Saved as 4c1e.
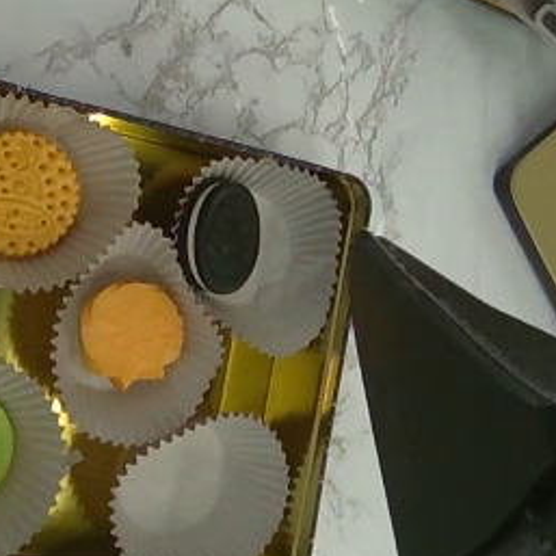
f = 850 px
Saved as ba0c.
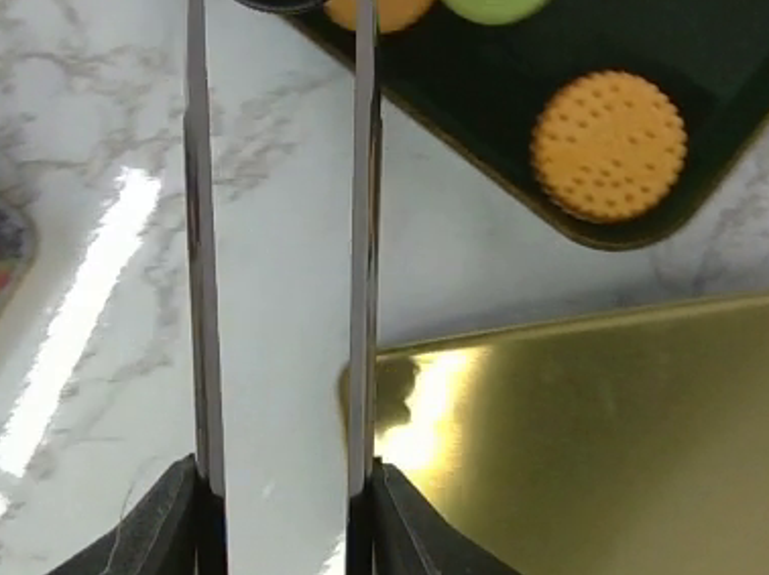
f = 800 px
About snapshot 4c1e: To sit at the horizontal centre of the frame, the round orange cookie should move right.
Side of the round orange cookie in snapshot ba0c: right.
